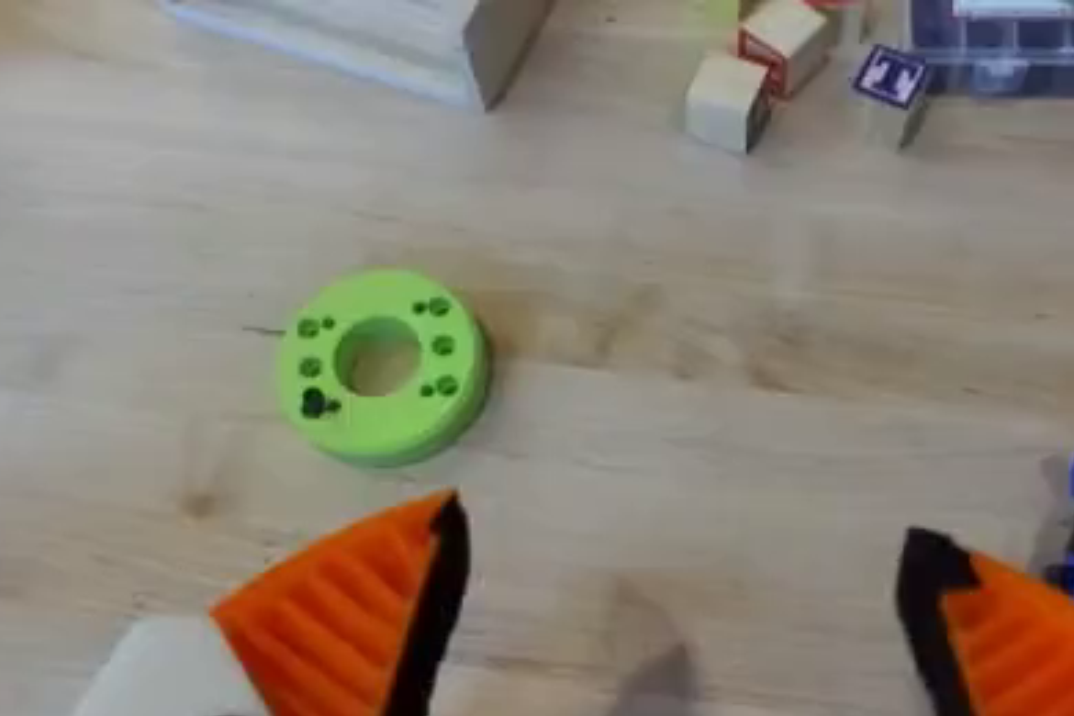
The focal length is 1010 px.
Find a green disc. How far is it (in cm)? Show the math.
Pixel: (389, 312)
Endpoints: (279, 367), (488, 367)
Apparent size = 488 − 279 = 209 px
Physical size ≈ 8.9 cm
Distance = focal length × physical size ÷ apparent size = 1010 × 8.9 ÷ 209 = 43.0 cm
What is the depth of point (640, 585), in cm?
41.6
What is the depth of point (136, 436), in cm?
44.4
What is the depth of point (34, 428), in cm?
44.6
